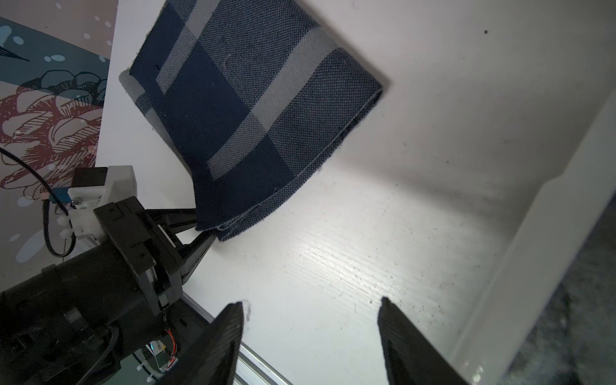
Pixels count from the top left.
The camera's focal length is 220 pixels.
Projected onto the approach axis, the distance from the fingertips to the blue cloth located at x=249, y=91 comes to 19.6 centimetres.
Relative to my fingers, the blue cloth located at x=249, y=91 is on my left.
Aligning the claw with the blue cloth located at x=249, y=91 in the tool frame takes 6.7 centimetres left and 7.3 centimetres up.
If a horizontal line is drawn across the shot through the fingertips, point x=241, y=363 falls below it.
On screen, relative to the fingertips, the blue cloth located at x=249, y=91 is higher.
